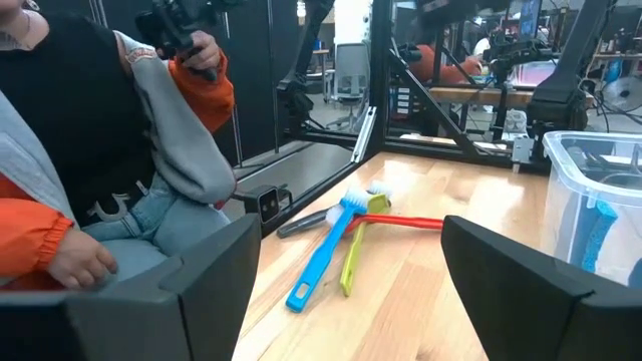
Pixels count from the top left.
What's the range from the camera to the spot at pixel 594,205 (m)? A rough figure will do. 0.25
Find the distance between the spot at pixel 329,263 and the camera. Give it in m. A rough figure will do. 0.39
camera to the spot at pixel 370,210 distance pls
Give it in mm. 480
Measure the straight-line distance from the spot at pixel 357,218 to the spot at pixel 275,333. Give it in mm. 197
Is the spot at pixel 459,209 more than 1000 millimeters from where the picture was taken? No.
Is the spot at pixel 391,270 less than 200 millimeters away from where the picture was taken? No.
